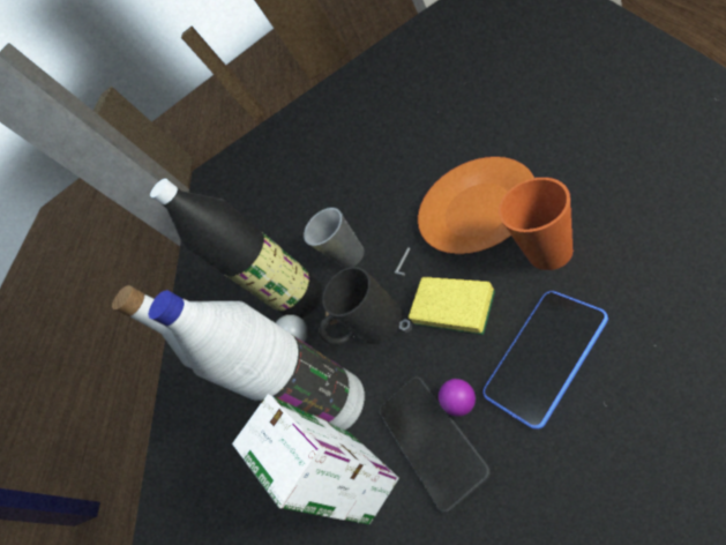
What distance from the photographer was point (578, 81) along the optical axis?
0.702 metres

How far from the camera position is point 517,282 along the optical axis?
1.875 feet

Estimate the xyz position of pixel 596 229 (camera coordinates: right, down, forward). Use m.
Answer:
(0.302, -0.056, 0.554)

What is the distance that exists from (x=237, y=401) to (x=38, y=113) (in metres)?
1.690

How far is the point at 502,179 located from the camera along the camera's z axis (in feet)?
2.185

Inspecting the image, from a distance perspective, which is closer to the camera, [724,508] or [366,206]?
[724,508]

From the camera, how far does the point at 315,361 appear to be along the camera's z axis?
522 millimetres

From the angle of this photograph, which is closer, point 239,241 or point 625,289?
point 625,289

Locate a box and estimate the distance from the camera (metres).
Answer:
(313,464), 0.400 metres

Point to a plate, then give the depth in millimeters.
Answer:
[470,204], 678 millimeters

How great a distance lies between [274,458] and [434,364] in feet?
0.810

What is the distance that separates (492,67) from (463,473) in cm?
73.7

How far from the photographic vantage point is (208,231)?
576 millimetres

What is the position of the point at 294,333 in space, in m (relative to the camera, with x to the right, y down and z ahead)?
(-0.108, 0.097, 0.676)

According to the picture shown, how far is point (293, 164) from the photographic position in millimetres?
1037

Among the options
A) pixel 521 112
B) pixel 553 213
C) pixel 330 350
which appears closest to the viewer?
pixel 553 213

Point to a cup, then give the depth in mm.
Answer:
[339,243], 691 mm

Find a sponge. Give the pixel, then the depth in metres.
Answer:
[453,305], 0.575 metres

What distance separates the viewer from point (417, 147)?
0.828m

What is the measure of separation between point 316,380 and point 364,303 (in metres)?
0.117

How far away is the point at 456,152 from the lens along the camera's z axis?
763 millimetres
